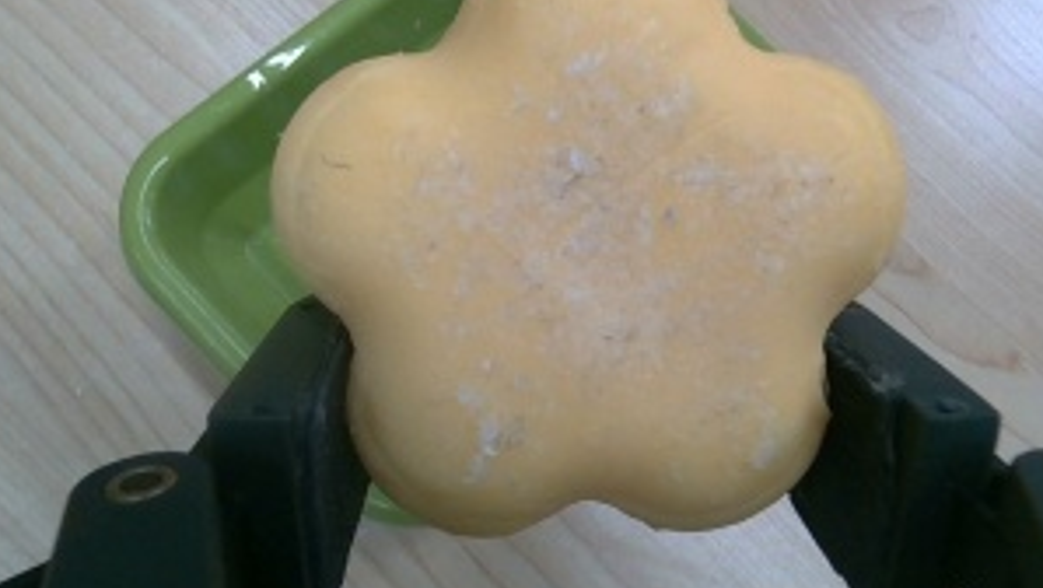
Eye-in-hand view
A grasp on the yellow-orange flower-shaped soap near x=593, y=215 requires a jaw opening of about 6.0cm.
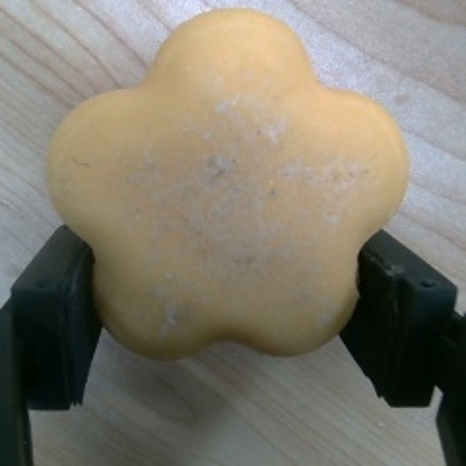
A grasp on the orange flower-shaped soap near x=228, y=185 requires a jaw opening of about 5.9cm.
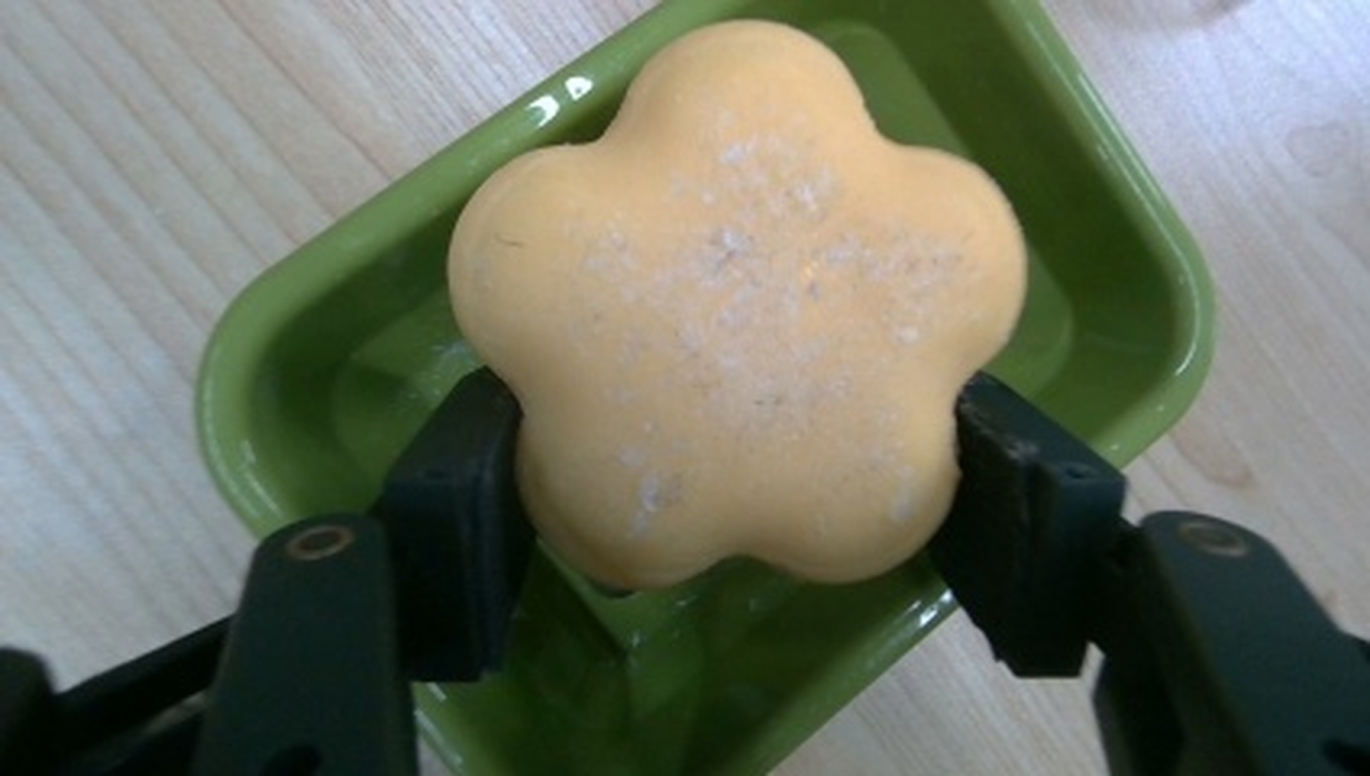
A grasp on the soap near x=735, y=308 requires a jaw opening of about 6.0cm.
